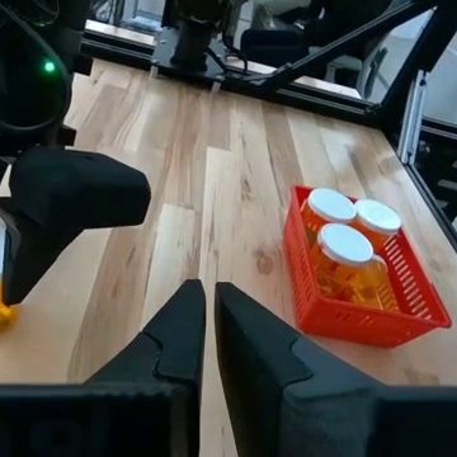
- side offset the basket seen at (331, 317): 11.4 cm right
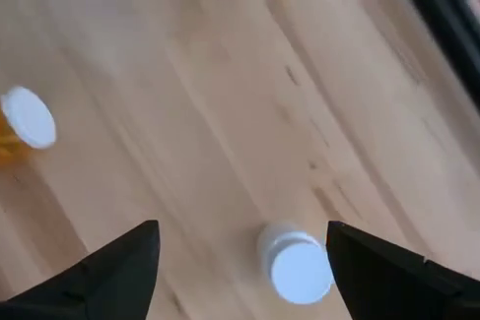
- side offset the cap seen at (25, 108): 14.6 cm left
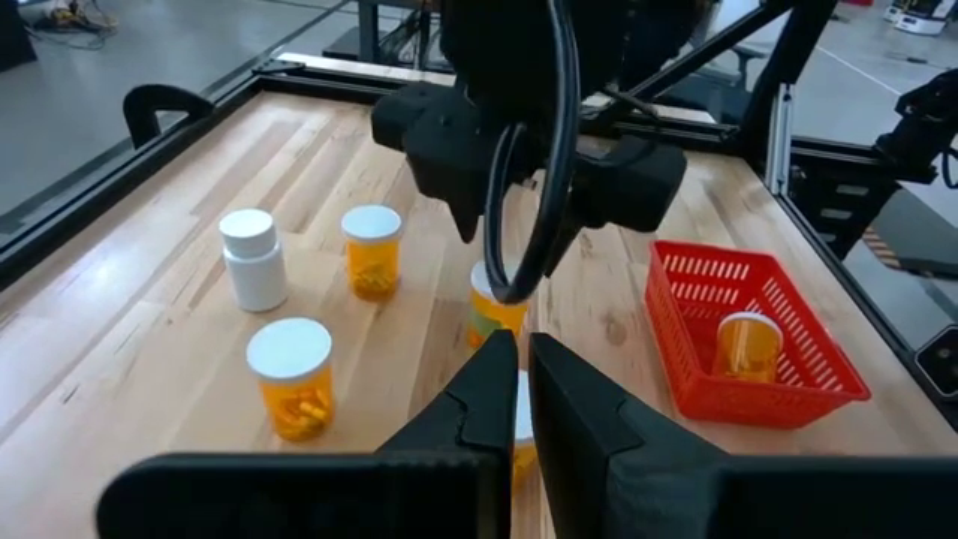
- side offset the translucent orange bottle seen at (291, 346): 11.7 cm left
